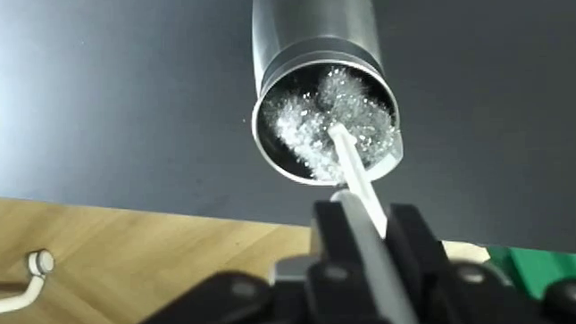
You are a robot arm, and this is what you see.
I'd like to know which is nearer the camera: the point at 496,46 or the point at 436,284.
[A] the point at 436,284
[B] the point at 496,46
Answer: [A] the point at 436,284
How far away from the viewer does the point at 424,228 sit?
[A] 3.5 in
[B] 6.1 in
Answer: [B] 6.1 in
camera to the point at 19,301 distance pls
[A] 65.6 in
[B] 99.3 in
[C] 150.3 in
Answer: [A] 65.6 in
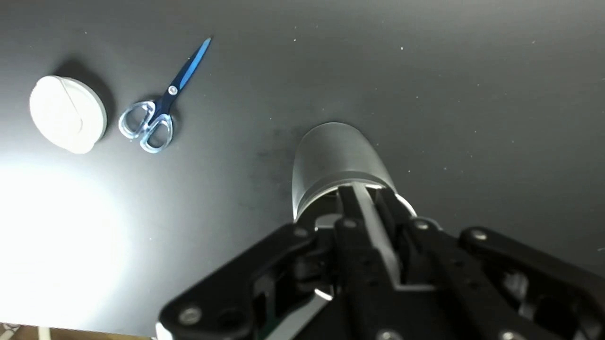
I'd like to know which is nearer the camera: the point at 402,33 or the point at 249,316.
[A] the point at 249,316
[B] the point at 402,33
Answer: [A] the point at 249,316
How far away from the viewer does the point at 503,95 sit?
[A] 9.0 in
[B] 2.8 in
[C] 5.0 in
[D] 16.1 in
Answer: [D] 16.1 in
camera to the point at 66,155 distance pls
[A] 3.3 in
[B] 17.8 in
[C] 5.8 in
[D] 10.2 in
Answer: [B] 17.8 in
